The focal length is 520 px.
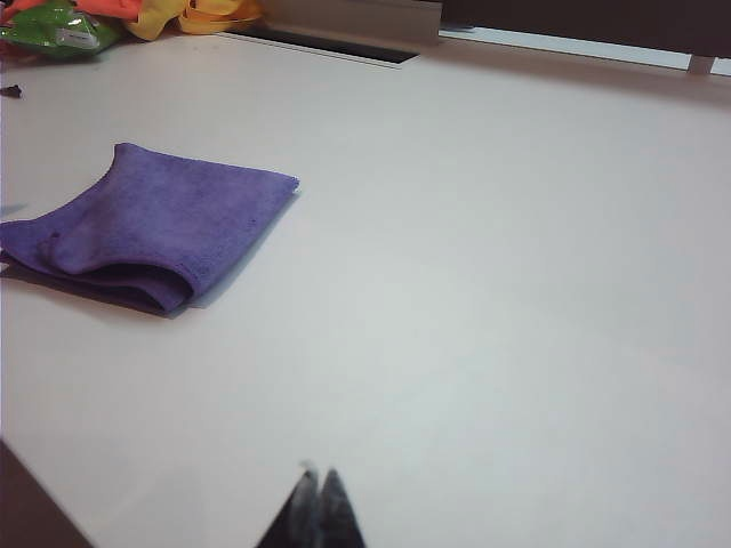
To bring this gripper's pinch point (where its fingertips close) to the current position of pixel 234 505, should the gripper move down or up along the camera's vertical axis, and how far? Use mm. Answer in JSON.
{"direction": "down", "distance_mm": 56}

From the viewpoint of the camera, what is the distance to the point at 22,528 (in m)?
0.21

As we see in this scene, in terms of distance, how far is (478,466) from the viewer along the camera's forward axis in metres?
0.22

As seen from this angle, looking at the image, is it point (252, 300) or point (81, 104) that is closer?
point (252, 300)

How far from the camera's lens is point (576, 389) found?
249 mm

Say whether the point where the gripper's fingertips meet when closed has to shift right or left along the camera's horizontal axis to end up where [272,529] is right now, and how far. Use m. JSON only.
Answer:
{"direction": "left", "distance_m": 0.029}

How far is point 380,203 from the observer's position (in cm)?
39.5

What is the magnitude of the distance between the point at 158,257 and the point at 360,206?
0.16 meters

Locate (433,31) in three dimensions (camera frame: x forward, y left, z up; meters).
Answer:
(0.714, -0.084, 0.330)

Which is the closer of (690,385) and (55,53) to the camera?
(690,385)

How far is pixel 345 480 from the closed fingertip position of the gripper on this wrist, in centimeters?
13.0

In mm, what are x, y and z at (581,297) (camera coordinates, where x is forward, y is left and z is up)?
(301, -121, -14)

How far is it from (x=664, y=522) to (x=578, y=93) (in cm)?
47.5

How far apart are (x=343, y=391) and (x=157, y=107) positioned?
1.523 ft

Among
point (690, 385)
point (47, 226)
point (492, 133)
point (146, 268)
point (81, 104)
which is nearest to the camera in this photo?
point (690, 385)

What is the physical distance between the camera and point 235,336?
0.29 meters

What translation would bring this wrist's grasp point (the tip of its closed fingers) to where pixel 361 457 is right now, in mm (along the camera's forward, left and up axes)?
(128, -4, -42)

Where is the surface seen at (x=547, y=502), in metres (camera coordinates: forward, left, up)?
(0.205, -0.069, -0.091)

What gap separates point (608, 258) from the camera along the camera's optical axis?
12.95 inches

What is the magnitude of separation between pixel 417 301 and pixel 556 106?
337mm

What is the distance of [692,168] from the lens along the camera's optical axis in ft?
1.37

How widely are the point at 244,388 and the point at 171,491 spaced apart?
2.23 inches

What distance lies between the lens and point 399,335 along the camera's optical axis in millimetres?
282

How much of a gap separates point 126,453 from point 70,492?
0.03 m

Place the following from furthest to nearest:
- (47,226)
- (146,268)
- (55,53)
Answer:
(55,53) → (47,226) → (146,268)

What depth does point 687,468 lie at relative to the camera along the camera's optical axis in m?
0.21

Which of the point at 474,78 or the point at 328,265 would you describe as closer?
the point at 328,265
